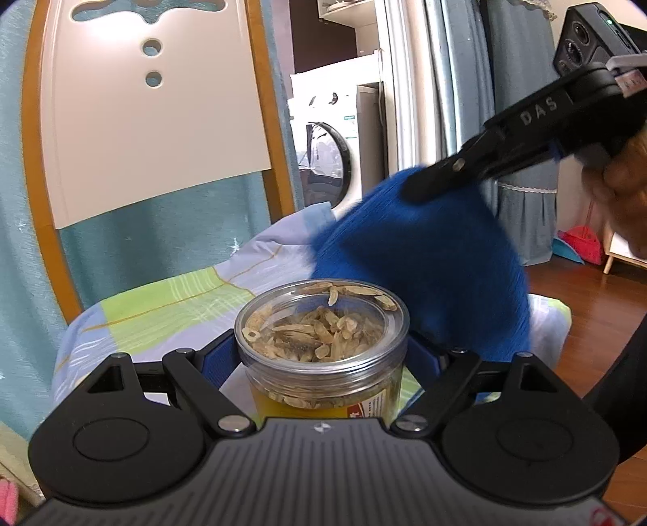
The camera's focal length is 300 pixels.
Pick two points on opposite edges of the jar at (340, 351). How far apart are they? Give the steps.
Real size ≈ 6.3 cm
Edges: (238, 348), (405, 353)
Apparent size = √((405 − 238)² + (353 − 348)²) = 167 px
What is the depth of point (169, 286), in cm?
36.5
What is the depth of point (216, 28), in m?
0.332
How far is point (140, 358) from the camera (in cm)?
24.7
